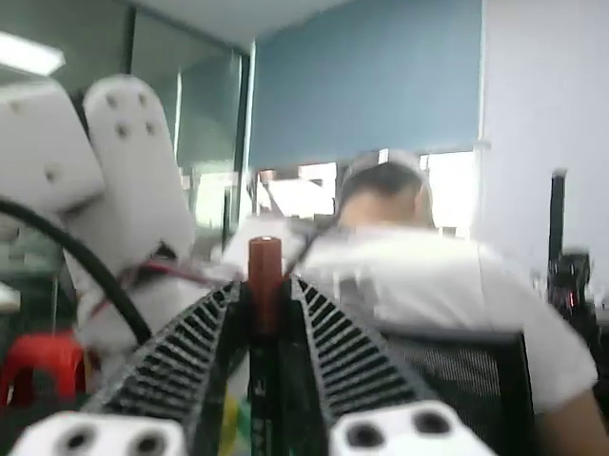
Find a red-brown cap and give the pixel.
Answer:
(264,257)

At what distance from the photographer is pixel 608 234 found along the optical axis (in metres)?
1.943
